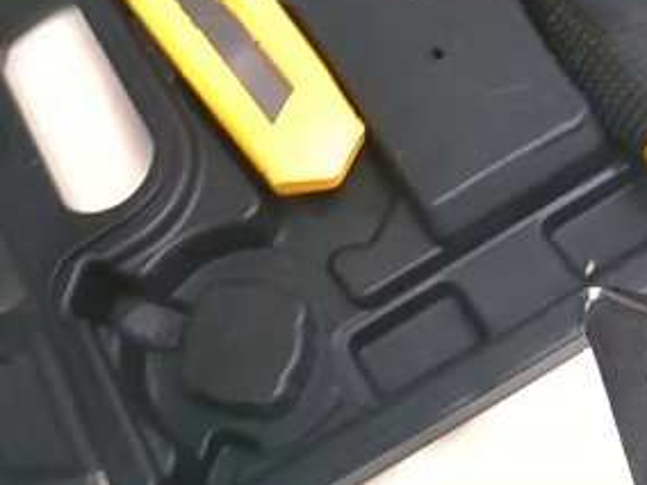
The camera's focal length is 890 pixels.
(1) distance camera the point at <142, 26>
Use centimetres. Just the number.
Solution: 21.8
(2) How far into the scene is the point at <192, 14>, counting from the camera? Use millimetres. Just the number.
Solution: 209
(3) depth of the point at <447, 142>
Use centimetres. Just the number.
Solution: 18.7
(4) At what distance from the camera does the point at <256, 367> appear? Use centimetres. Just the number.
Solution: 18.2
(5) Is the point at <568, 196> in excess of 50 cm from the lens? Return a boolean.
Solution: false
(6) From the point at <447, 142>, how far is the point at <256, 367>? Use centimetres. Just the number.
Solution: 6.1
